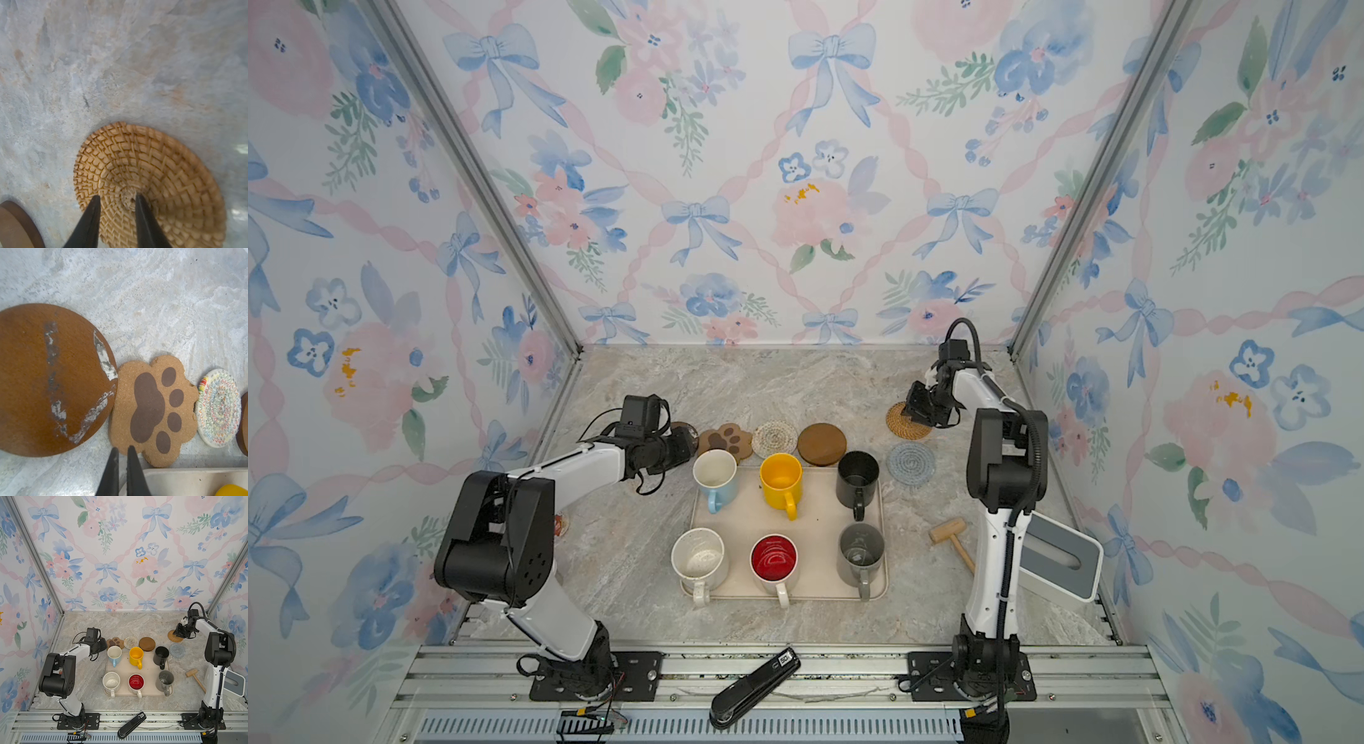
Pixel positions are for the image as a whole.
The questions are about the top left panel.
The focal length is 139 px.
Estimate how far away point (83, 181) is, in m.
0.115
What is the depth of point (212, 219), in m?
0.075
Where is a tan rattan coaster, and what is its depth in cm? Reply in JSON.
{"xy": [166, 163], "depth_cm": 8.0}
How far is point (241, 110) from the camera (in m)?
0.064
